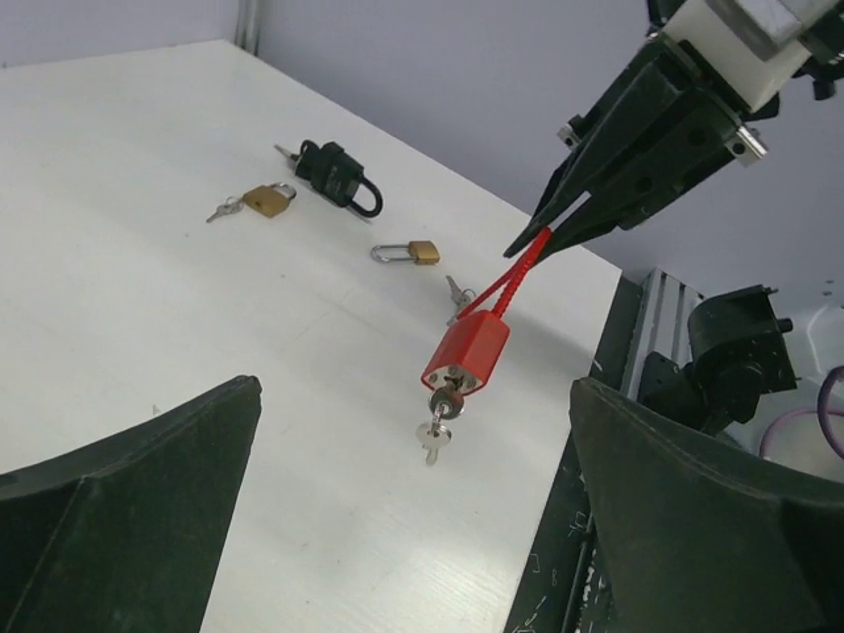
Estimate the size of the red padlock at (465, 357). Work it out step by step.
Real span ≈ 3.5 cm
Opposite edges: (451, 385), (490, 312)
Apparent span = √((490 − 451)² + (385 − 312)²) = 83 px
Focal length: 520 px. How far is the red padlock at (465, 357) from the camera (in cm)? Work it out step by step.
Distance from the camera = focal length × real span ÷ apparent span = 520 × 3.5 ÷ 83 = 21.9 cm
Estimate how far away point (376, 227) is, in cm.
57.7
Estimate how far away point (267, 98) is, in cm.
70.4
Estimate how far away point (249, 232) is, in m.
0.50
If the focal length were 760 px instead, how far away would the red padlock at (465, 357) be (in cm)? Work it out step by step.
Distance from the camera = focal length × real span ÷ apparent span = 760 × 3.5 ÷ 83 = 32.0 cm
